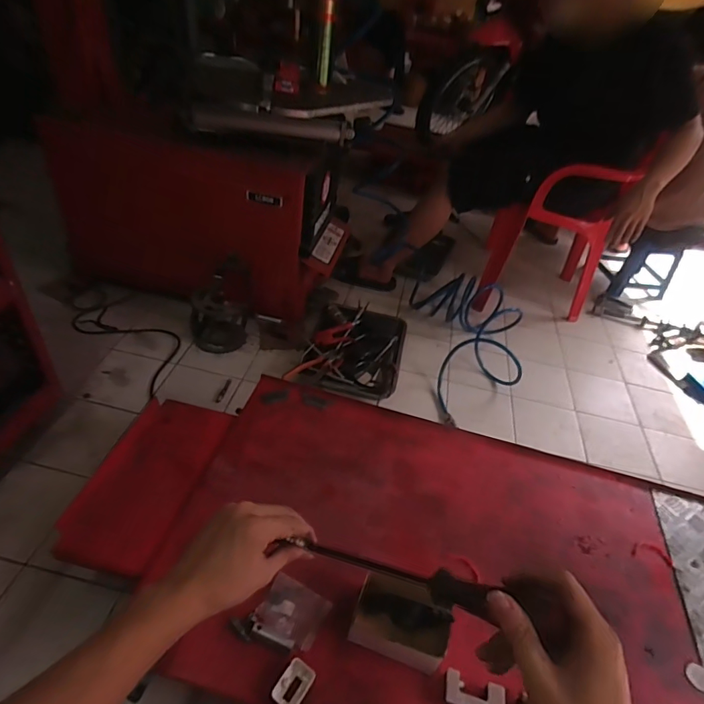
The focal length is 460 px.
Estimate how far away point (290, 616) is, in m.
0.70
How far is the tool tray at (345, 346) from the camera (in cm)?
143.7
